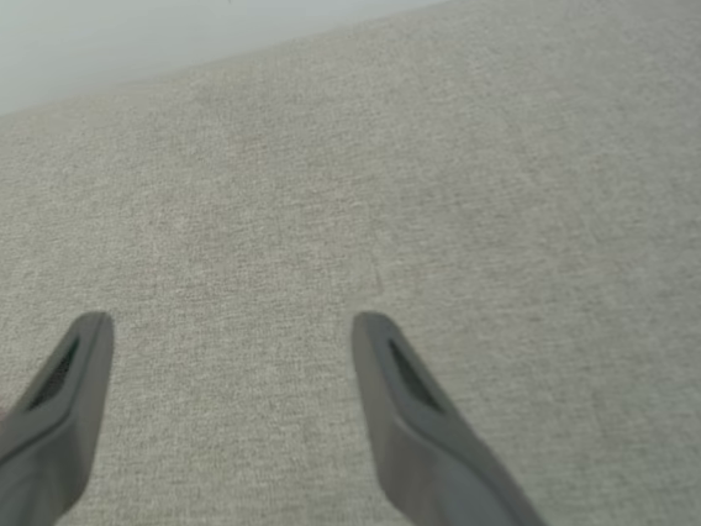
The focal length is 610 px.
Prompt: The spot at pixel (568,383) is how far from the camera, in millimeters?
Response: 193 millimeters.

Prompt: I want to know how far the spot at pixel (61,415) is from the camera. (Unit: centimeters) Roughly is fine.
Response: 7 centimeters.

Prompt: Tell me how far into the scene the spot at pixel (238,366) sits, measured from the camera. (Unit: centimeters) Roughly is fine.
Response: 21 centimeters.

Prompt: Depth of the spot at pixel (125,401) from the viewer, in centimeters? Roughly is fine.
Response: 20 centimeters.

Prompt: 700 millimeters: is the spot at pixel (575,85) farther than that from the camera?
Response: No.

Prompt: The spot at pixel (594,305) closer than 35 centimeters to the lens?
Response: Yes.

